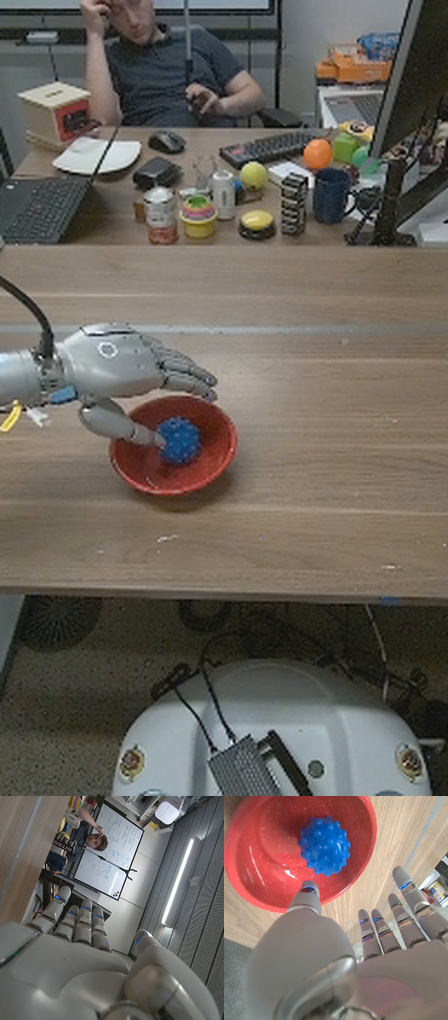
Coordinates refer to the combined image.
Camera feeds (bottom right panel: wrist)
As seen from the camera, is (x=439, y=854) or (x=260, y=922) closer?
(x=260, y=922)

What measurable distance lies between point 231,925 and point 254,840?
0.16m

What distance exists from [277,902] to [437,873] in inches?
38.79

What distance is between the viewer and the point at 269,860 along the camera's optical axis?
192 millimetres

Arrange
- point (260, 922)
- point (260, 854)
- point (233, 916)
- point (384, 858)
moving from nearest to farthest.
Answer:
point (260, 854)
point (233, 916)
point (260, 922)
point (384, 858)

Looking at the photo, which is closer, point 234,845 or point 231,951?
point 234,845

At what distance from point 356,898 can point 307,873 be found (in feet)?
0.73

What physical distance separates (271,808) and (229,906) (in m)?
0.14

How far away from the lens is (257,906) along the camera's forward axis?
18.0cm

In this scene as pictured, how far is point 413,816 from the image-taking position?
257mm

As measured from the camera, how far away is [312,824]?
14.4 centimetres

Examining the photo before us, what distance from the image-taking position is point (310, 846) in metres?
0.15

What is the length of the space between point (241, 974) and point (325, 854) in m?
1.10

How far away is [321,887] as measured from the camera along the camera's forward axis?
23.8 centimetres

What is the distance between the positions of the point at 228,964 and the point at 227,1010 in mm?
243

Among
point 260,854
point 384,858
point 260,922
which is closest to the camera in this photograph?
point 260,854

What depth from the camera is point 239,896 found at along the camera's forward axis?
22.3cm

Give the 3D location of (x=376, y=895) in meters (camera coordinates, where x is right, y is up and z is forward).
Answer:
(0.150, 0.042, 0.483)

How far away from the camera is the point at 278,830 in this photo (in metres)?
0.17

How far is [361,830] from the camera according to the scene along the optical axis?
17.7 centimetres

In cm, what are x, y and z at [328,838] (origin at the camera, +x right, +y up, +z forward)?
(-0.6, 6.3, 14.3)

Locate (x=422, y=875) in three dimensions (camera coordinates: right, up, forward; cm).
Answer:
(40.2, 13.7, 58.6)

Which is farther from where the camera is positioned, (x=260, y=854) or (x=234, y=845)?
(x=260, y=854)
